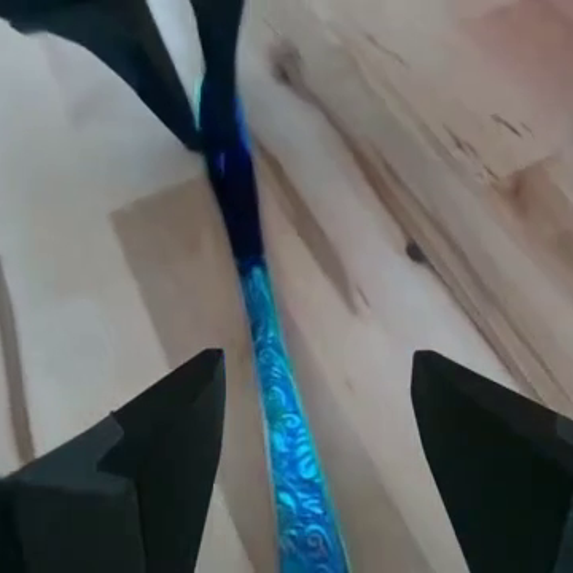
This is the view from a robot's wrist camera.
forward gap from the jaw tips along the approach axis to the patterned handle near (306, 519) (metres):
0.015
gripper-frame up/down to the patterned handle near (306, 519) (metres; count up as positive):
-0.055
